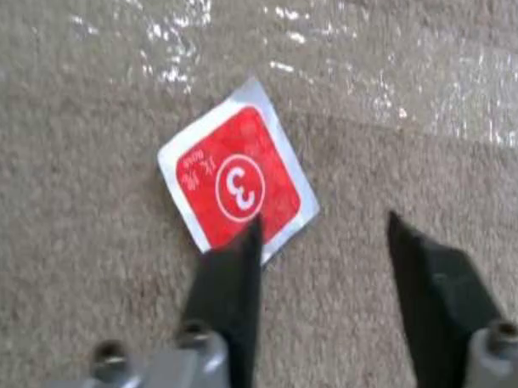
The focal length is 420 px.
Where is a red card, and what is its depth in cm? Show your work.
Position in the image: (238, 178)
Opposite edges: (179, 211), (294, 152)
Size in the image = sqrt((294 - 179)**2 + (211 - 152)**2) = 129 px
Physical size ~ 5.7 cm
Depth = focal length * physical size / size in the image = 420 * 5.7 / 129 = 18.6 cm
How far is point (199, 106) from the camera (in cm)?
18.0
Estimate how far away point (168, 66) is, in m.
0.17
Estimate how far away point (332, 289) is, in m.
0.20
